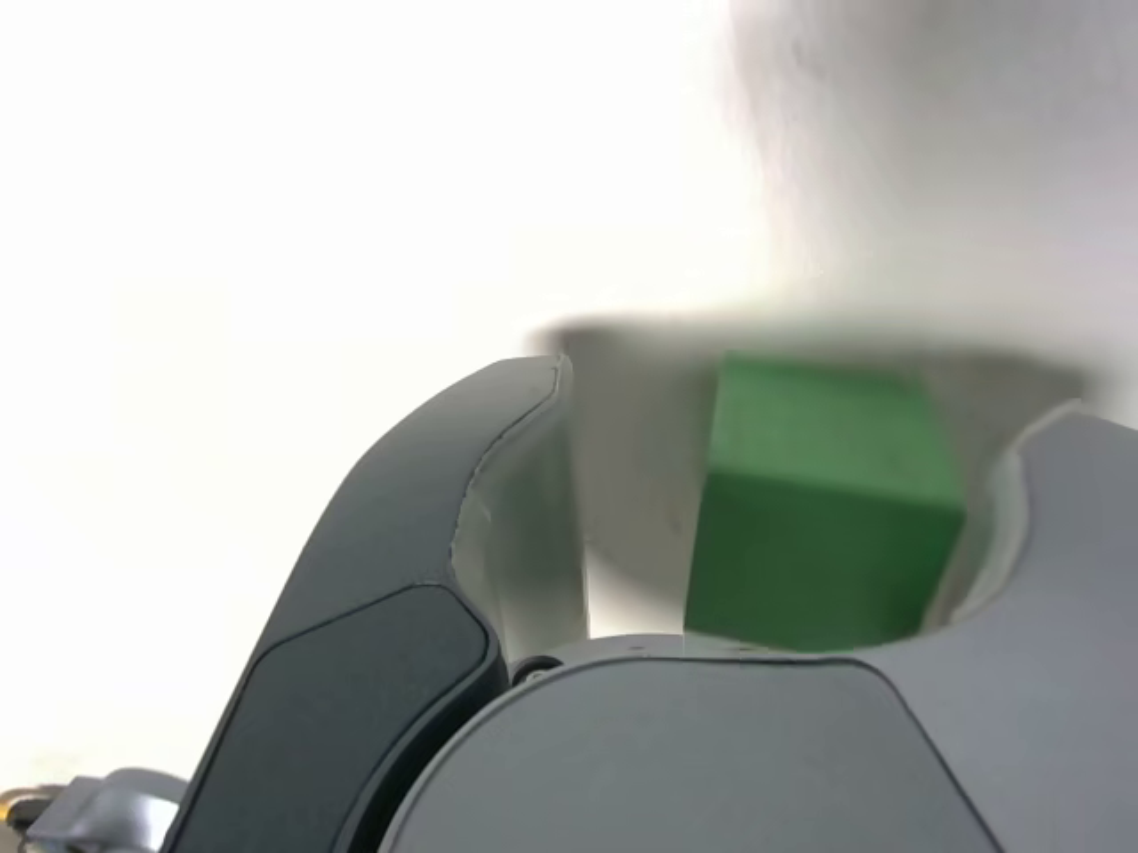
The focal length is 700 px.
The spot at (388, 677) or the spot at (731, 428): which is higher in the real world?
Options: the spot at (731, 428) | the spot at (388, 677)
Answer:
the spot at (388, 677)
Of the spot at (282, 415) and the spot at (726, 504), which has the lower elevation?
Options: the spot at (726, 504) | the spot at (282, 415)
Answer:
the spot at (282, 415)
